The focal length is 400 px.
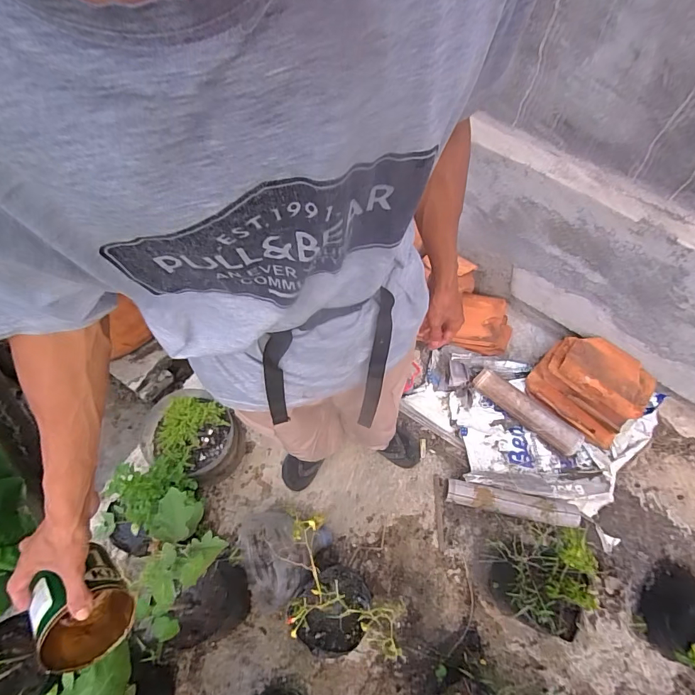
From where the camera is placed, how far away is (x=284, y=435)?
735 mm

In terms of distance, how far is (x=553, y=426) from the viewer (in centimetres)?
128.9

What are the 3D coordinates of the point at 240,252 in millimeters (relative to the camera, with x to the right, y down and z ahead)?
(-77, -68, 293)

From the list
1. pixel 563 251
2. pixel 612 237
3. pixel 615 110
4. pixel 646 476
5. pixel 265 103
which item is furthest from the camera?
pixel 646 476

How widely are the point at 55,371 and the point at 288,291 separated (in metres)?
0.240

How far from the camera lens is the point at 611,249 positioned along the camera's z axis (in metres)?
1.067

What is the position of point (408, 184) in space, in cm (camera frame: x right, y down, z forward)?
(4.3, -11.4, 28.2)

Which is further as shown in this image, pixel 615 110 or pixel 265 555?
pixel 265 555

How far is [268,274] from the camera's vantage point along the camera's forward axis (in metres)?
0.331

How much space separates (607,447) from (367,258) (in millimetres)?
1319

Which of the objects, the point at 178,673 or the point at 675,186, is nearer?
the point at 675,186

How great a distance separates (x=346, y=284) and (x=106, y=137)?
23.6 centimetres

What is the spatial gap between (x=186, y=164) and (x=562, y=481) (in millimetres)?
1412

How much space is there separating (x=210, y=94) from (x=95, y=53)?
0.144 feet

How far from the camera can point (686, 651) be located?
0.906 metres

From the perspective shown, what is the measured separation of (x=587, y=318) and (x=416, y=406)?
61.7 centimetres

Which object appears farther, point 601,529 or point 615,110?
point 601,529

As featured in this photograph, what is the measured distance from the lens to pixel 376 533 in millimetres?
1229

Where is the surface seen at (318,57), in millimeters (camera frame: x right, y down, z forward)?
(-13, -130, 181)

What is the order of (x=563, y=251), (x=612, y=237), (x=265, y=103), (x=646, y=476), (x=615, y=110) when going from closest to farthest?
1. (x=265, y=103)
2. (x=615, y=110)
3. (x=612, y=237)
4. (x=563, y=251)
5. (x=646, y=476)

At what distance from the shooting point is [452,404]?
1387 millimetres

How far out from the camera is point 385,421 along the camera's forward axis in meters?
0.867

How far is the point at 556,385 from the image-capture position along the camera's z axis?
125.8 cm
